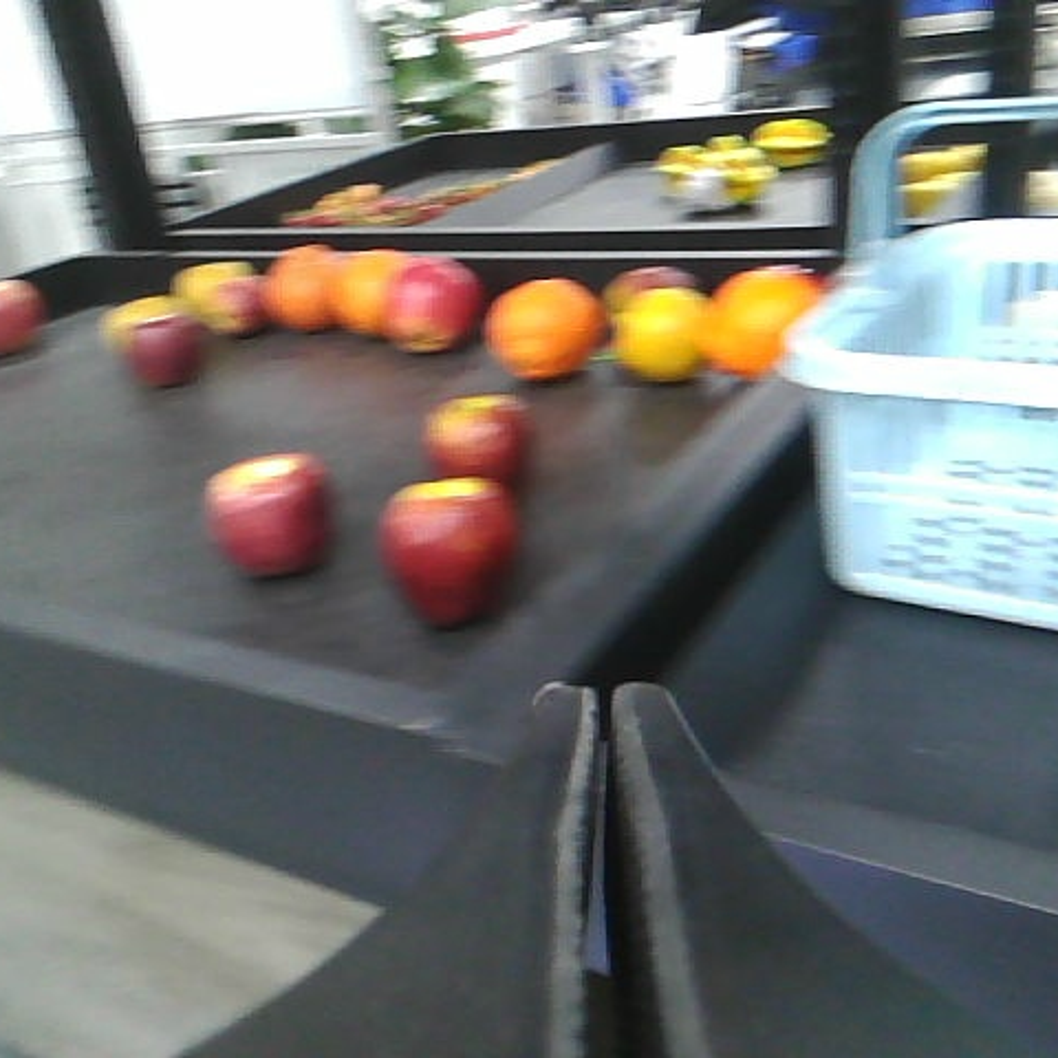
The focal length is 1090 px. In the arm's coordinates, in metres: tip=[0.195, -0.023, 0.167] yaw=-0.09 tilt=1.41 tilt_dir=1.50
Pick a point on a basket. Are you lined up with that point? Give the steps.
Basket: at (1015, 380)
Spot straight below the gripper: below the image
Error right in the image ~ 0.177 m
Error up in the image ~ 0.360 m
Image right, in the arm's axes = (cos(yaw), sin(yaw)) = (cos(-0.09), sin(-0.09)) = (0.996, -0.090)
Image up, in the arm's axes = (-sin(yaw), cos(yaw)) = (0.090, 0.996)
Move = error right * image right + error up * image up = 0.177 * (0.996, -0.090) + 0.360 * (0.090, 0.996) = (0.209, 0.343) m
New position = tip + move = (0.195, -0.023) + (0.209, 0.343) = (0.404, 0.320) m
Distance to move = sqrt(0.209**2 + 0.343**2) = 0.402 m
Lined up (within 0.02 m)? 0.402 >= 0.02, so no
